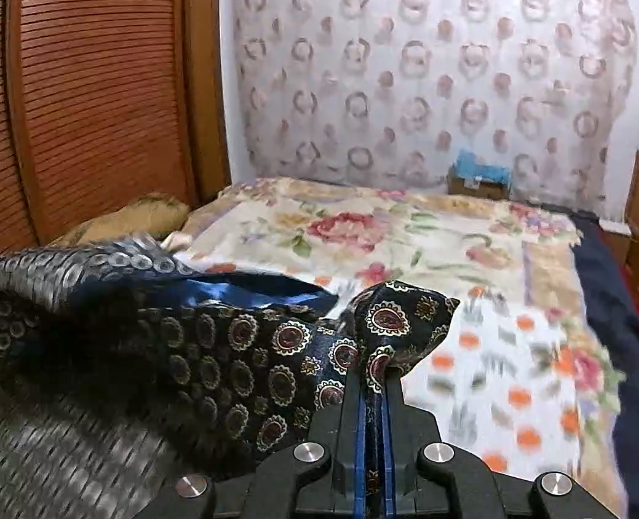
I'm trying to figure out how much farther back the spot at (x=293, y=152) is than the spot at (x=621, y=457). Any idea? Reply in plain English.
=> My estimate is 6.4 feet.
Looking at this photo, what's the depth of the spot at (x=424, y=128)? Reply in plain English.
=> Approximately 6.5 feet.
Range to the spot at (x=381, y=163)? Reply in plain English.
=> Depth: 7.1 feet.
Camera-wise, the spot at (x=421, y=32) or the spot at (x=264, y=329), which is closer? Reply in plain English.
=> the spot at (x=264, y=329)
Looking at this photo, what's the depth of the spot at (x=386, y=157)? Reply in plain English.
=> 7.0 feet or so.
